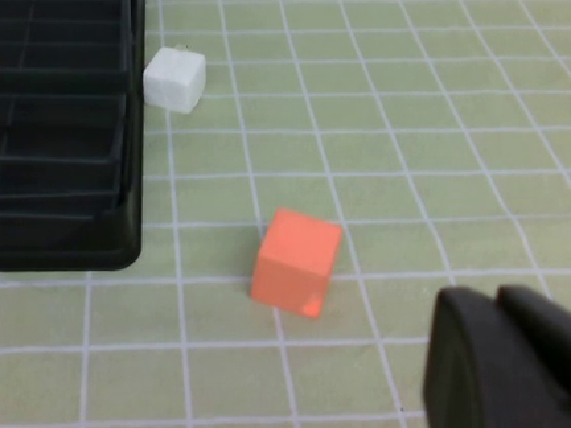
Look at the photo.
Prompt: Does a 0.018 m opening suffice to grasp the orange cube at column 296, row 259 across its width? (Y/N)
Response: N

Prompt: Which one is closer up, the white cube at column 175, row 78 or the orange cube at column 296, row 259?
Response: the orange cube

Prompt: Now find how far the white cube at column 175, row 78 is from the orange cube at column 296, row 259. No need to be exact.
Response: 17 cm

